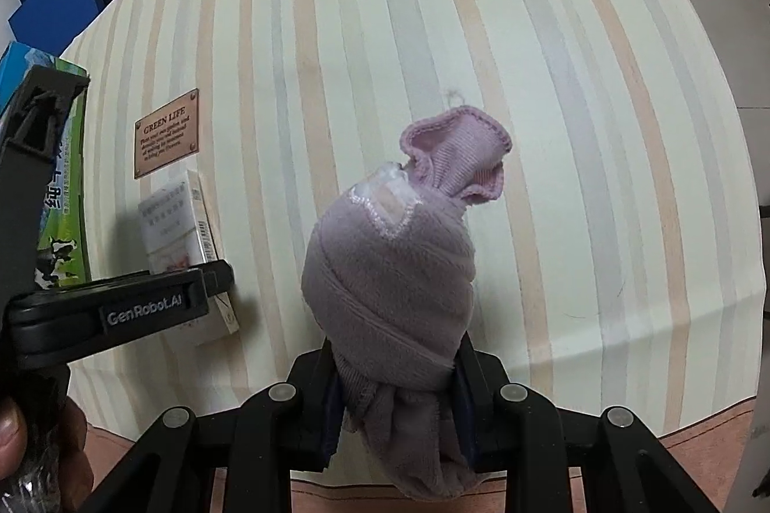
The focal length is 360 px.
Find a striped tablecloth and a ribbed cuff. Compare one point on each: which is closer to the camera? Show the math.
Striped tablecloth: pixel (544, 70), depth ~ 16.1 cm
Ribbed cuff: pixel (457, 163), depth ~ 8.7 cm
Compare the depths: 8.7 < 16.1
Closer to the camera: ribbed cuff
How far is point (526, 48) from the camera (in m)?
0.16
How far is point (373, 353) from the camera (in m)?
0.08
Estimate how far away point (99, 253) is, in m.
0.23
